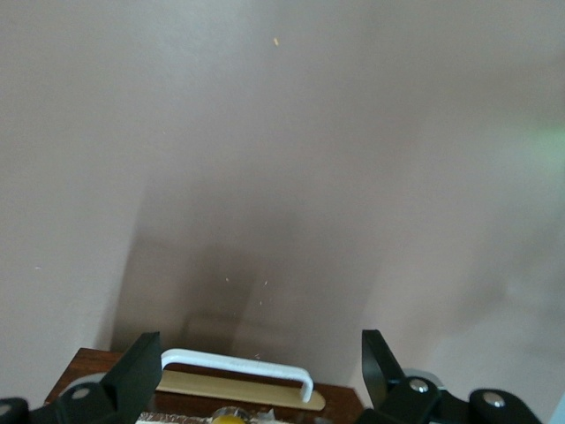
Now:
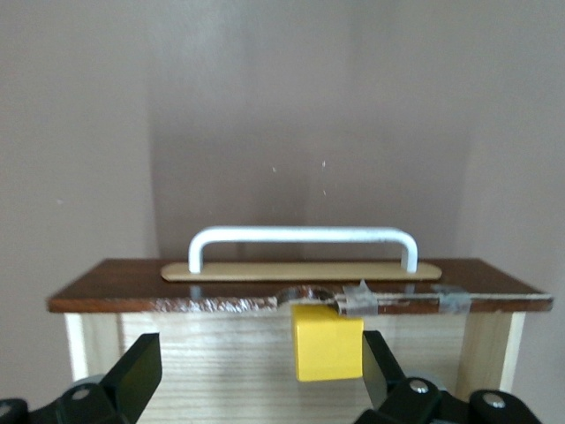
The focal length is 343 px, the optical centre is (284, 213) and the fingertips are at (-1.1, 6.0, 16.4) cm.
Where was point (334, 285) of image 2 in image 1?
[252, 409]
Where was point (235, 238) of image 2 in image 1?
[190, 361]
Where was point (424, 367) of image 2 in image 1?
out of view
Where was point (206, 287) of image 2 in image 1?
[163, 398]
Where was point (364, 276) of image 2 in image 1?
[273, 403]
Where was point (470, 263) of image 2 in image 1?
[346, 393]
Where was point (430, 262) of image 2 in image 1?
[320, 391]
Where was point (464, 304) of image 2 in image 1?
out of view
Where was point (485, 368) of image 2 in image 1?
out of view
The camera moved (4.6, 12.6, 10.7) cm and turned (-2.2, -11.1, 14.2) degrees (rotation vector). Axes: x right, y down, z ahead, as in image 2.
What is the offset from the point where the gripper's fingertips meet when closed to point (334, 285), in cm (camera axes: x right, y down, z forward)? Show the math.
Same point in image 1: (252, 409)
Lens distortion: small
With the camera's turn undone = (252, 409) rotated by (2.2, 11.1, -14.2) degrees = (365, 388)
Shift in y = 388 - 285 = 103 px
Pixels from centre = 388 - 213 = 175 px
Depth = (focal length * move down - pixels from centre * move ahead) / shift = (343 * 12.6 - 175 * 10.7) / 103 = (4321.8 - 1872.5) / 103 = 2449.3 / 103 = 23.8 cm
Right of the camera = (x - centre x) * depth / focal length = (334 - 284) * 23.8 / 343 = 3.5 cm
Down from the camera = (y - centre y) * depth / focal length = (285 - 213) * 23.8 / 343 = 5.0 cm
Offset = (right, down, depth) - fingertips = (3.5, 5.0, 23.8) - (-1.1, 6.0, 16.4) = (4.6, -1.0, 7.4) cm
Between the fingers? no
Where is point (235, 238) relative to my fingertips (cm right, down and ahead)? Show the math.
Same point in image 1: (190, 361)
Lens distortion: small
With the camera's turn undone = (190, 361) rotated by (2.2, 11.1, -14.2) degrees = (295, 352)
Shift in y = 352 - 238 = 114 px
Pixels from centre = 352 - 213 = 139 px
Depth = (focal length * move down - pixels from centre * move ahead) / shift = (343 * 12.6 - 139 * 10.7) / 114 = (4321.8 - 1487.3) / 114 = 2834.5 / 114 = 24.9 cm
Right of the camera = (x - centre x) * depth / focal length = (235 - 284) * 24.9 / 343 = -3.6 cm
Down from the camera = (y - centre y) * depth / focal length = (238 - 213) * 24.9 / 343 = 1.8 cm
Offset = (right, down, depth) - fingertips = (-3.6, 1.8, 24.9) - (-1.1, 6.0, 16.4) = (-2.5, -4.2, 8.5) cm
Between the fingers? no
